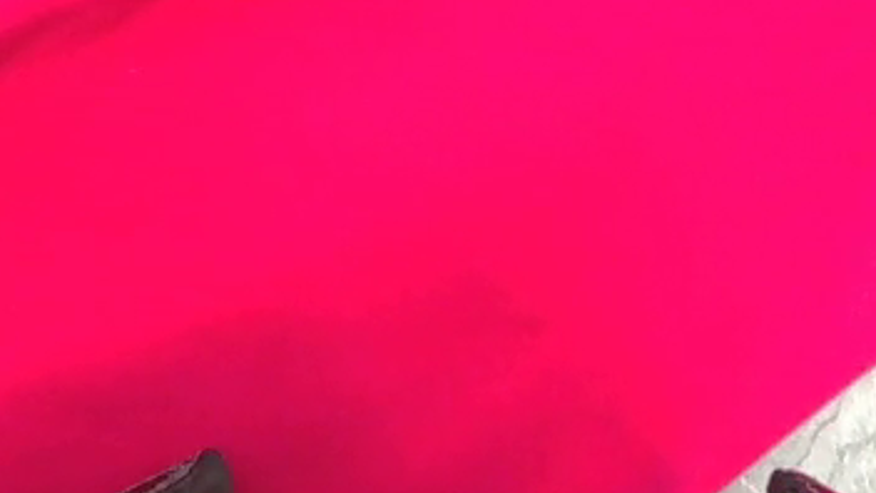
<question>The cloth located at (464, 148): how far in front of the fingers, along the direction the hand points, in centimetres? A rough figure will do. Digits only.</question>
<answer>6</answer>
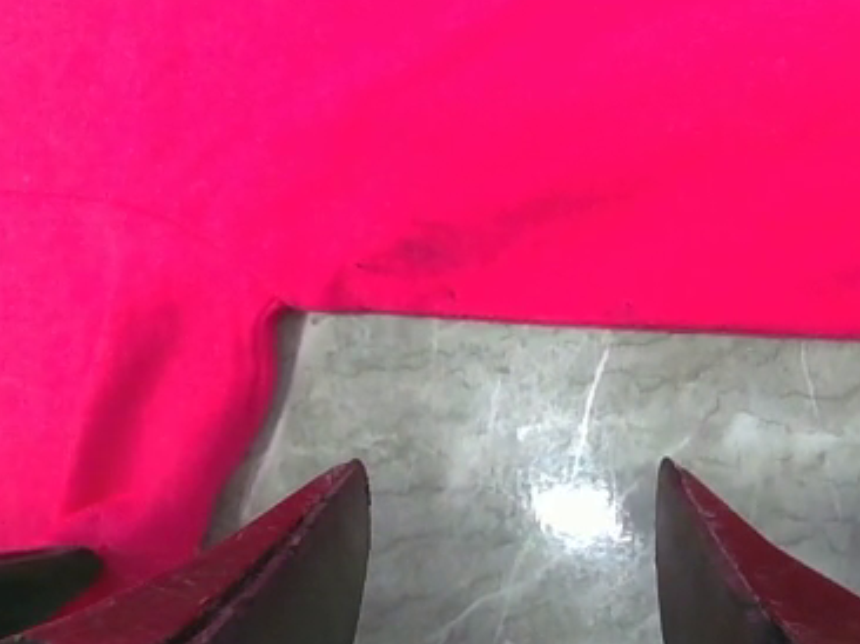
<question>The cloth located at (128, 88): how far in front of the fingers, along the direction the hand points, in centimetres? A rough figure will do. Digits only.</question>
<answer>13</answer>
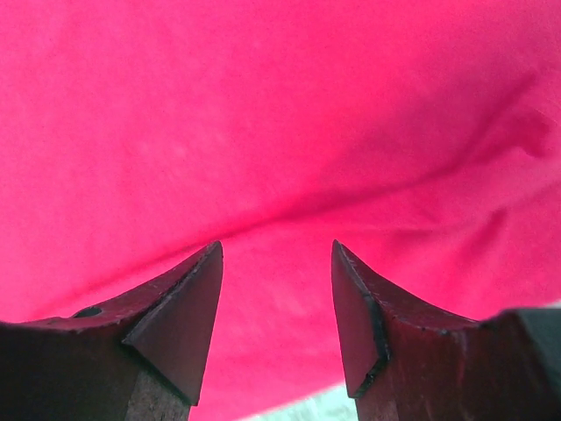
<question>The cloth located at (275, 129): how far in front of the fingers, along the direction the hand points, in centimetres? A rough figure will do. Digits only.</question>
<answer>8</answer>
